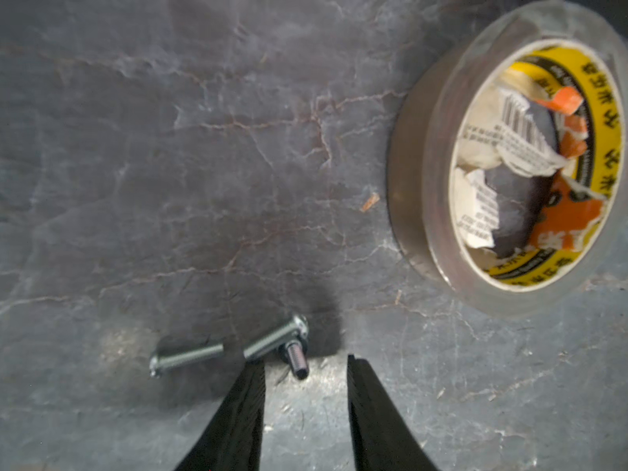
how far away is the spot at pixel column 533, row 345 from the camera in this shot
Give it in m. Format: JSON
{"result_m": 0.138}
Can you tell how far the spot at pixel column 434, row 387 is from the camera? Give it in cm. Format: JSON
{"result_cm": 12.3}
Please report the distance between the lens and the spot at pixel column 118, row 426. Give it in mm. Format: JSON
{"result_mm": 85}
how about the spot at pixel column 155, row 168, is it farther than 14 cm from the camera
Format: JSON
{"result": false}
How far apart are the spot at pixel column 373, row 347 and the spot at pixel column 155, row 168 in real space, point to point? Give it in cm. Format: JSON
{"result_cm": 10.0}
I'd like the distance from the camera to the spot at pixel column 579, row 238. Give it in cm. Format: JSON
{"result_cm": 10.2}
